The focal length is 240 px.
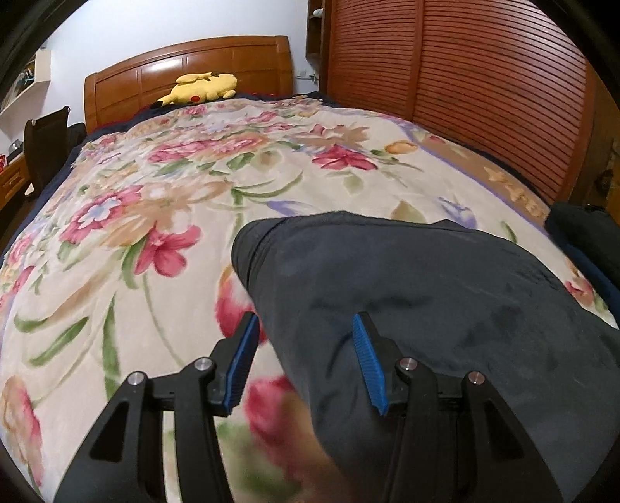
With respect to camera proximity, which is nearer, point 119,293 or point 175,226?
point 119,293

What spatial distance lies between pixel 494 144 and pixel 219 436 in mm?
921

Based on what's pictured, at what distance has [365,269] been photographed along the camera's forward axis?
0.149m

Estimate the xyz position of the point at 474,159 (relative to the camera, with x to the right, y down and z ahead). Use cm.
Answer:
(41.5, -24.3, 45.2)

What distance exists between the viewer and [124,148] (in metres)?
0.665

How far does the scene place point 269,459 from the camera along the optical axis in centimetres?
11.6

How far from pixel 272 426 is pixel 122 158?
87.9 cm

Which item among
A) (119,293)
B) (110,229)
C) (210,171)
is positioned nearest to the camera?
(119,293)

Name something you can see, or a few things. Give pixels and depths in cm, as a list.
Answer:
- floral blanket (116,239): 27.1 cm

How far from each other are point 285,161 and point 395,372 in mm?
455

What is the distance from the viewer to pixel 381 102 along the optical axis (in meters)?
0.904

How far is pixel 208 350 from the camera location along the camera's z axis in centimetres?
17.6

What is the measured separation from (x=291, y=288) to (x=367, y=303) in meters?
0.050

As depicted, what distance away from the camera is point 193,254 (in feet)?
0.849

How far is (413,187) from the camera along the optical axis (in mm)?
390

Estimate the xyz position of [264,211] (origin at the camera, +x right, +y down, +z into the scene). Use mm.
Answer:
(-62, -63, 323)

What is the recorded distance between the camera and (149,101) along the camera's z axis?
989 mm

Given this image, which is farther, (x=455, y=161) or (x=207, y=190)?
(x=455, y=161)
